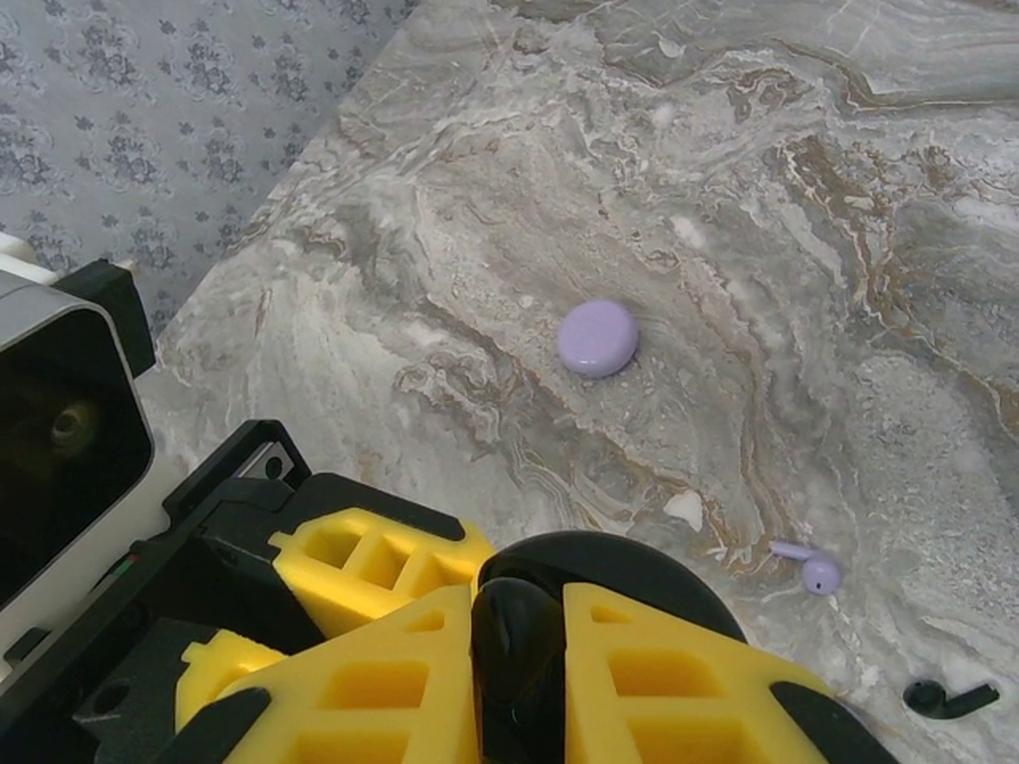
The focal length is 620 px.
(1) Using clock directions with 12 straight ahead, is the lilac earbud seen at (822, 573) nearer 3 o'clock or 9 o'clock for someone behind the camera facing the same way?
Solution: 3 o'clock
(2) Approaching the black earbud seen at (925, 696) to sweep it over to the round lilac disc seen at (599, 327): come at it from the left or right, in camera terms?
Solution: right
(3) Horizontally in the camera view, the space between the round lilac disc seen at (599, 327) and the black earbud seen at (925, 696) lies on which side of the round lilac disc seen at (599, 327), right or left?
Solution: right
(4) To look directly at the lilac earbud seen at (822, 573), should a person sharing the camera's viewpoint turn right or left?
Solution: right
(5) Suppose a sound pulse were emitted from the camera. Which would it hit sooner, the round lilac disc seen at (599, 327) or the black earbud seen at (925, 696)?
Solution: the black earbud
